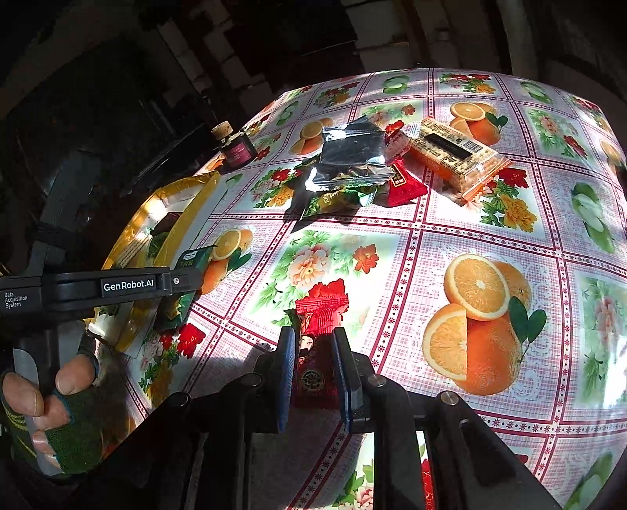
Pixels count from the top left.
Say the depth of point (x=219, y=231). Depth: 289 mm.
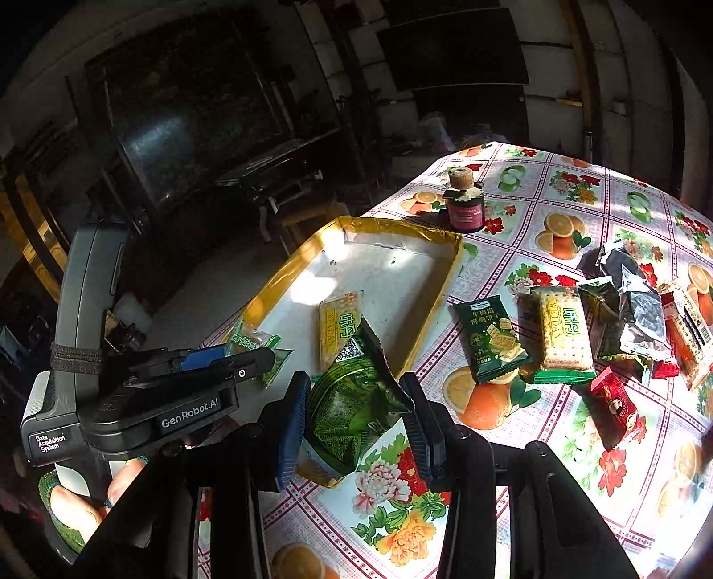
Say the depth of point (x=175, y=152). Depth: 2065 mm.
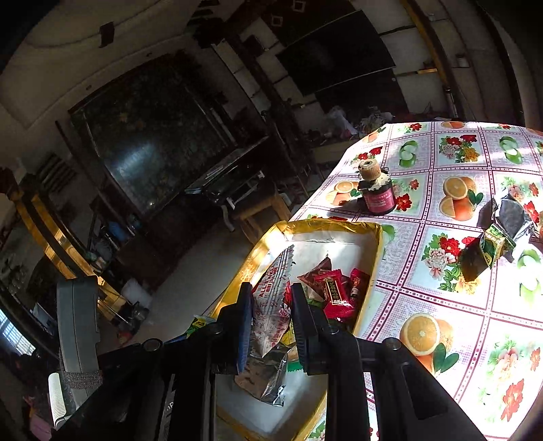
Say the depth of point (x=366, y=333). Depth: 194 mm.
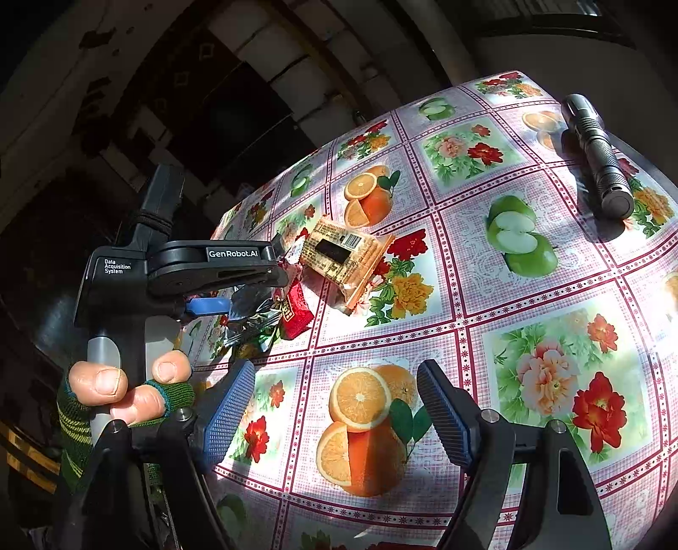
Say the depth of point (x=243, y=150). Depth: 2141 mm.
